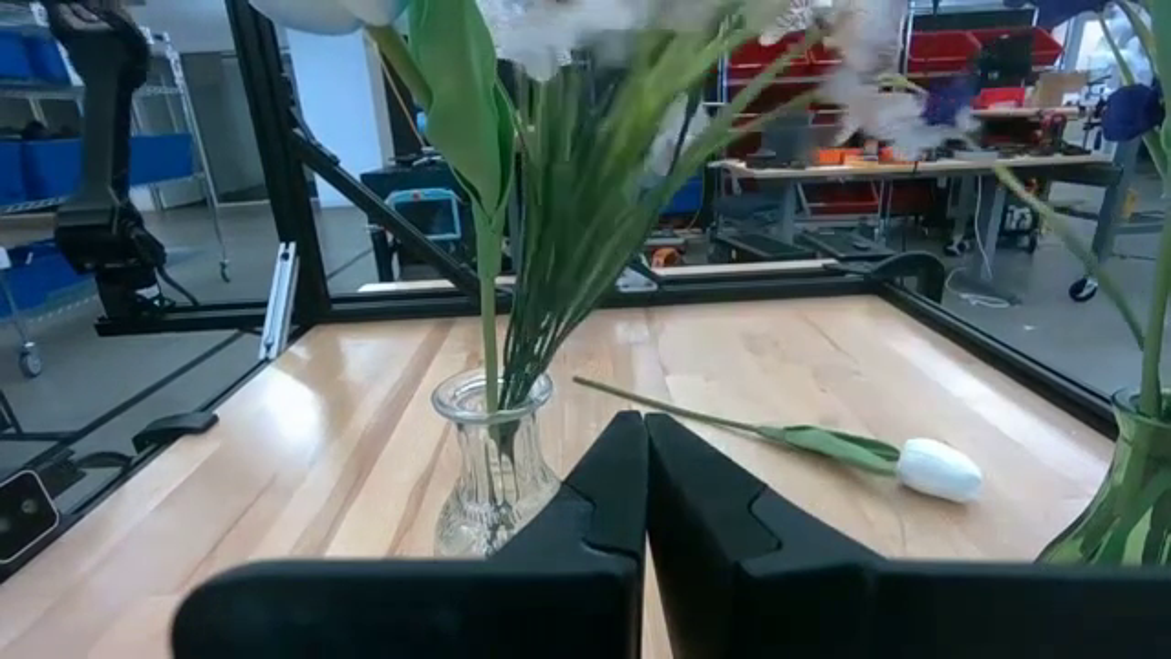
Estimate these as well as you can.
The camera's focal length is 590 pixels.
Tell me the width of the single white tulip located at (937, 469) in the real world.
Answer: 3.2 centimetres.
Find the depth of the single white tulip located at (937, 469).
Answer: 36.4 centimetres.
